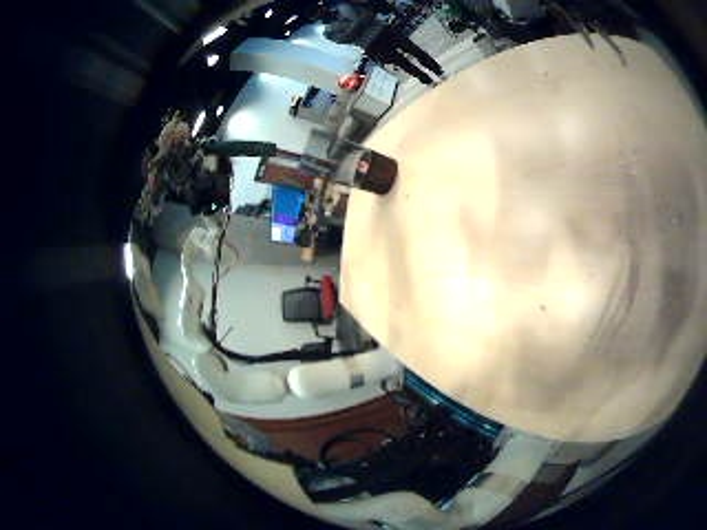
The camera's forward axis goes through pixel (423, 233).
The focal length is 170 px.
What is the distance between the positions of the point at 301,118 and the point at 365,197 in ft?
15.945

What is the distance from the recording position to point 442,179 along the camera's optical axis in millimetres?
325

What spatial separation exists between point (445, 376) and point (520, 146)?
1.409 ft

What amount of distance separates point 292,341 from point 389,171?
2.251 meters

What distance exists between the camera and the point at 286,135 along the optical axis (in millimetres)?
3021

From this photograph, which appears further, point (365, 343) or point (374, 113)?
point (374, 113)

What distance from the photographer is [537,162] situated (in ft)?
0.646

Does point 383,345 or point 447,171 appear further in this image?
point 383,345

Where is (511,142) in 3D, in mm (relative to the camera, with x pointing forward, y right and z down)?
(227, 140, -147)

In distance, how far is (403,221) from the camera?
1.320 feet

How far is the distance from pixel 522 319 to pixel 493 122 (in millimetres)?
324

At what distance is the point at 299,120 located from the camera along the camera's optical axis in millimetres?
3182

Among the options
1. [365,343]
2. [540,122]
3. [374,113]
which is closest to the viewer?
[540,122]

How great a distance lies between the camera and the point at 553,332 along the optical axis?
0.513 ft

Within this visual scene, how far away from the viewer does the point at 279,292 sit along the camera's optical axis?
173.2 cm

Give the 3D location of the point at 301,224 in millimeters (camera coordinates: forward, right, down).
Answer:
(1794, -1560, -118)

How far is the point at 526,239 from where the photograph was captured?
0.203 metres

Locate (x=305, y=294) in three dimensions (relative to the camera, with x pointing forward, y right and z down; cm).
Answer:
(179.7, -155.4, 80.4)

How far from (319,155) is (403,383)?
26.41 inches

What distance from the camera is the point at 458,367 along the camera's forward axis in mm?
243

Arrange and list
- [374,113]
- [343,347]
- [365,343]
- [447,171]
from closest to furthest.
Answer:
1. [447,171]
2. [343,347]
3. [365,343]
4. [374,113]

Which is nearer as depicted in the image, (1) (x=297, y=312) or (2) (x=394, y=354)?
(2) (x=394, y=354)

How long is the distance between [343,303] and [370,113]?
290.4 centimetres
